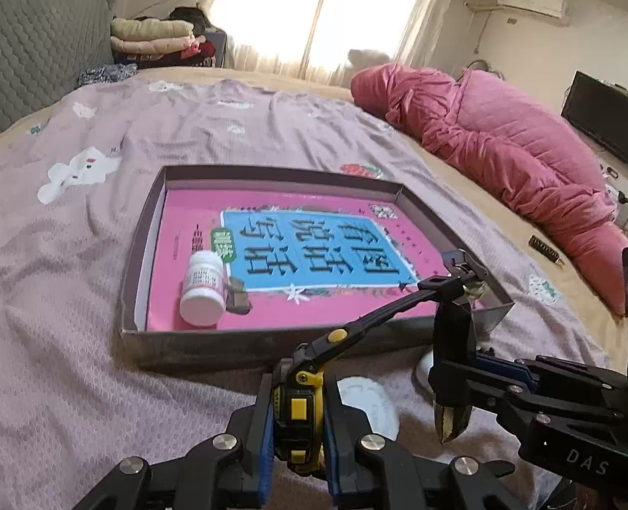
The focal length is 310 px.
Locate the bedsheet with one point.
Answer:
(30, 304)

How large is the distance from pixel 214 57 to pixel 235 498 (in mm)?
2686

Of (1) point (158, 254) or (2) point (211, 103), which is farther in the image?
(2) point (211, 103)

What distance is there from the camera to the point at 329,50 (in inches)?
95.03

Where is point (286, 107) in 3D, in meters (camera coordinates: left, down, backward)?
(0.066, -0.391, -0.735)

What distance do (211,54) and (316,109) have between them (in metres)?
1.73

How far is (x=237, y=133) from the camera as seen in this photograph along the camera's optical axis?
0.50 meters

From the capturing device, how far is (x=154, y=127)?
0.46 m

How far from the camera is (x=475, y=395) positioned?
12.2 centimetres

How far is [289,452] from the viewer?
90 millimetres

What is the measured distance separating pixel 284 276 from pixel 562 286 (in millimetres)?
516

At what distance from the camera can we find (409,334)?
19.8cm

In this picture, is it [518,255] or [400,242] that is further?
[518,255]

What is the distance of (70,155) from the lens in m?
0.33

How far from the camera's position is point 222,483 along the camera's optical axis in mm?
58

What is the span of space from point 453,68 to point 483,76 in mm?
2447

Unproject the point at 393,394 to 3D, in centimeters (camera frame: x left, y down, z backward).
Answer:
(-5.5, 9.3, -18.7)

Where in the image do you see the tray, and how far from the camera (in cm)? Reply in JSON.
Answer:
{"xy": [134, 274], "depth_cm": 17.2}

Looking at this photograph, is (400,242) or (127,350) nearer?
(127,350)
